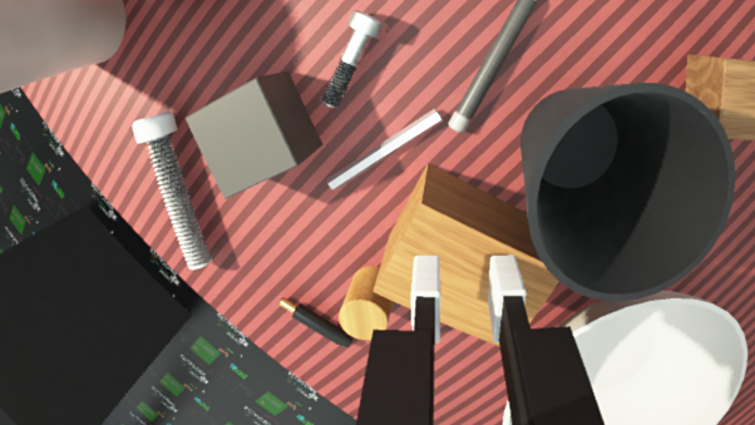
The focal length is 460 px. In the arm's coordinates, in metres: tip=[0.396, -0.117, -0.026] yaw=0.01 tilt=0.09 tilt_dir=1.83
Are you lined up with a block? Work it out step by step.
Block: at (463, 250)
Going straight down, the gripper lands at: (463, 256)
Error right in the image ~ 0.000 m
Error up in the image ~ 0.003 m
Image right, in the arm's axes = (cos(yaw), sin(yaw)) = (cos(0.01), sin(0.01)) = (1.000, 0.010)
Image up, in the arm's axes = (-sin(yaw), cos(yaw)) = (-0.010, 1.000)
Move = error right * image right + error up * image up = 0.000 * (1.000, 0.010) + 0.003 * (-0.010, 1.000) = (0.000, 0.003) m
Target = tip + move = (0.396, -0.117) + (0.000, 0.003) = (0.396, -0.114) m
Distance to move = sqrt(0.000**2 + 0.003**2) = 0.003 m
Lined up (within 0.02 m)? 0.003 < 0.02, so yes
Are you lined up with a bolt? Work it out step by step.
Bolt: at (353, 54)
Going straight down, the gripper lands at: (463, 256)
Error right in the image ~ -0.051 m
Error up in the image ~ 0.079 m
Image right, in the arm's axes = (cos(yaw), sin(yaw)) = (cos(0.01), sin(0.01)) = (1.000, 0.010)
Image up, in the arm's axes = (-sin(yaw), cos(yaw)) = (-0.010, 1.000)
Move = error right * image right + error up * image up = -0.051 * (1.000, 0.010) + 0.079 * (-0.010, 1.000) = (-0.052, 0.078) m
Target = tip + move = (0.396, -0.117) + (-0.052, 0.078) = (0.344, -0.039) m
Distance to move = sqrt((-0.052)**2 + 0.078**2) = 0.094 m
Lined up (within 0.02 m)? 0.094 >= 0.02, so no
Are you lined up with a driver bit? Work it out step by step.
Driver bit: at (385, 149)
Going straight down, the gripper lands at: (463, 256)
Error right in the image ~ -0.038 m
Error up in the image ~ 0.031 m
Image right, in the arm's axes = (cos(yaw), sin(yaw)) = (cos(0.01), sin(0.01)) = (1.000, 0.010)
Image up, in the arm's axes = (-sin(yaw), cos(yaw)) = (-0.010, 1.000)
Move = error right * image right + error up * image up = -0.038 * (1.000, 0.010) + 0.031 * (-0.010, 1.000) = (-0.038, 0.031) m
Target = tip + move = (0.396, -0.117) + (-0.038, 0.031) = (0.358, -0.086) m
Distance to move = sqrt((-0.038)**2 + 0.031**2) = 0.049 m
Lined up (within 0.02 m)? 0.049 >= 0.02, so no
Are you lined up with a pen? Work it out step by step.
Pen: at (496, 58)
Going straight down, the gripper lands at: (463, 256)
Error right in the image ~ 0.016 m
Error up in the image ~ 0.076 m
Image right, in the arm's axes = (cos(yaw), sin(yaw)) = (cos(0.01), sin(0.01)) = (1.000, 0.010)
Image up, in the arm's axes = (-sin(yaw), cos(yaw)) = (-0.010, 1.000)
Move = error right * image right + error up * image up = 0.016 * (1.000, 0.010) + 0.076 * (-0.010, 1.000) = (0.015, 0.076) m
Target = tip + move = (0.396, -0.117) + (0.015, 0.076) = (0.411, -0.041) m
Distance to move = sqrt(0.015**2 + 0.076**2) = 0.077 m
Lined up (within 0.02 m)? 0.077 >= 0.02, so no
